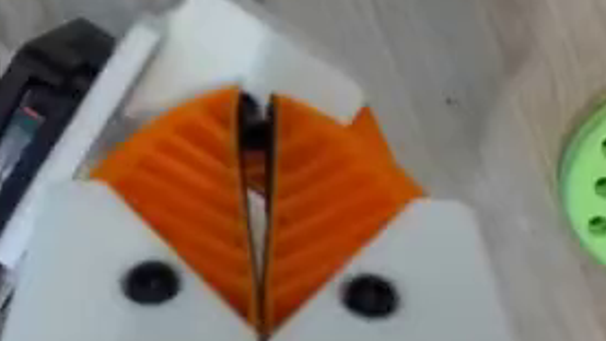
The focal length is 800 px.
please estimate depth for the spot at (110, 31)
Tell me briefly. The scene depth at the spot at (110, 31) is 378mm.
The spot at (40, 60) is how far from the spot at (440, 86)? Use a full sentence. The real-world distance between the spot at (440, 86) and the spot at (40, 60) is approximately 231mm.
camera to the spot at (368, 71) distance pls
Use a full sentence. From where the picture was taken, the spot at (368, 71) is about 378mm away.
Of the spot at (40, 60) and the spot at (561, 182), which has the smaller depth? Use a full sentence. When the spot at (40, 60) and the spot at (561, 182) are compared by distance to the camera, the closer is the spot at (40, 60).
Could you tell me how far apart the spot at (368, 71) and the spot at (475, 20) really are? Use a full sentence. Taking depth into account, the spot at (368, 71) and the spot at (475, 20) are 54mm apart.
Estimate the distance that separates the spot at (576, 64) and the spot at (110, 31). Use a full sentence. The distance separating the spot at (576, 64) and the spot at (110, 31) is roughly 218mm.
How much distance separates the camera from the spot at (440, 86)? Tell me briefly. The depth of the spot at (440, 86) is 378mm.
